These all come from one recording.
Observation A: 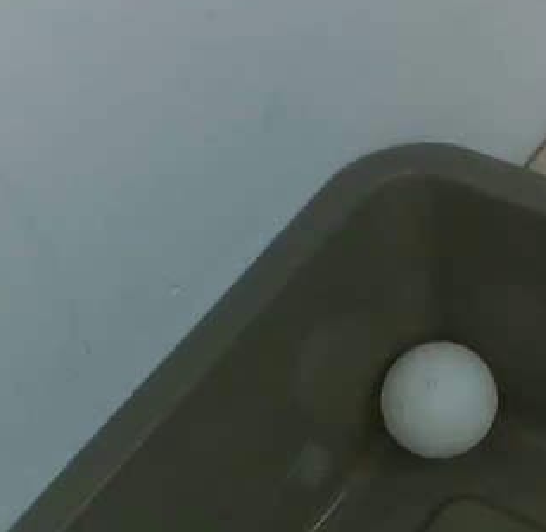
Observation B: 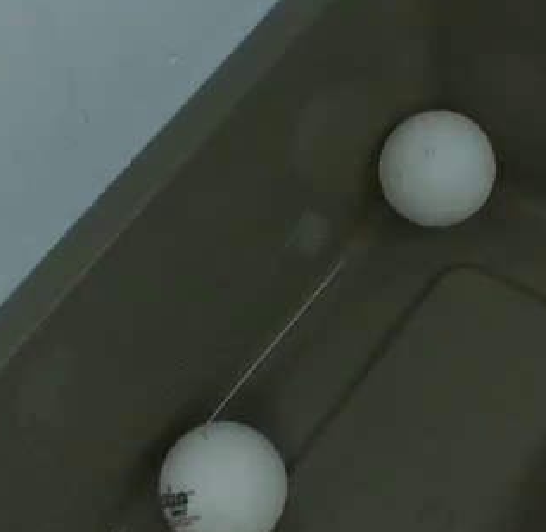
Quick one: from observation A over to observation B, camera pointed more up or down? down
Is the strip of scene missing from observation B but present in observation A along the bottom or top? top
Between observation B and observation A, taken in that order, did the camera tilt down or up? up
